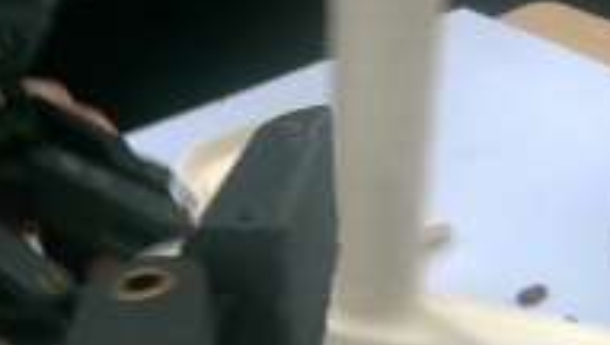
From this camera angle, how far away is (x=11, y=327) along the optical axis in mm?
167

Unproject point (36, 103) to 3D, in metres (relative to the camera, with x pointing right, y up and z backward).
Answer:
(-0.078, 0.020, -0.224)

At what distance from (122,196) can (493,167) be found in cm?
28.1

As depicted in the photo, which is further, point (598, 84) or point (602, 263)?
point (598, 84)

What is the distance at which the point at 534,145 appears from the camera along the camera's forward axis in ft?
1.45

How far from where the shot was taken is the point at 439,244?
0.38 metres

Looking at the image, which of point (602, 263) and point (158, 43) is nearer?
point (602, 263)

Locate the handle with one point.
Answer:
(391, 52)

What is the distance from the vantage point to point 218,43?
76.6 cm

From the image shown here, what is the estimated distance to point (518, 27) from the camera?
63.2cm

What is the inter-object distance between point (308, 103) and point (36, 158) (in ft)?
1.12

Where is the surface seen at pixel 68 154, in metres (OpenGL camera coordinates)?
(-0.067, 0.005, -0.218)

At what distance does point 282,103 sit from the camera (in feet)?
1.79

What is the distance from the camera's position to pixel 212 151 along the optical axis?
19.01 inches

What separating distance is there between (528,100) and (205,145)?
8.98 inches

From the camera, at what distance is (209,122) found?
0.54 m
